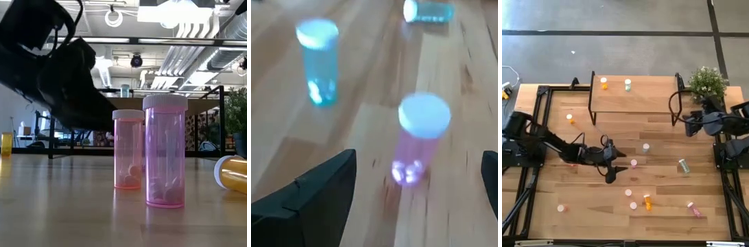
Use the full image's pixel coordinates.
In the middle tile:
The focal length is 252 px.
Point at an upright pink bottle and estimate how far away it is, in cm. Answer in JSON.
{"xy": [419, 135], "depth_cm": 12.3}
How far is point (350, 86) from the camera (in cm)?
22.6
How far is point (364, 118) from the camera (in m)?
0.203
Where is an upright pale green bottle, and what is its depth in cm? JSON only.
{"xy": [318, 61], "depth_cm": 17.3}
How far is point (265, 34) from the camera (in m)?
0.260
